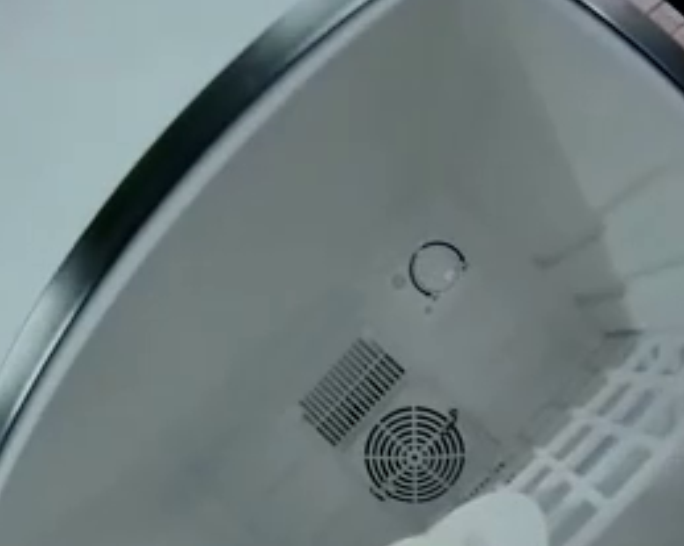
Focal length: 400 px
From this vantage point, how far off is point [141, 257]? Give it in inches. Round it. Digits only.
5
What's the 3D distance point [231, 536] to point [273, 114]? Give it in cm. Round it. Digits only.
35
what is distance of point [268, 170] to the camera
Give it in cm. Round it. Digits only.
15
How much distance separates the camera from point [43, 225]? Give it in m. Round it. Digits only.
0.49
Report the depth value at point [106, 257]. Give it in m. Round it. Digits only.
0.13
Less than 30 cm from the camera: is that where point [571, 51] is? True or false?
True
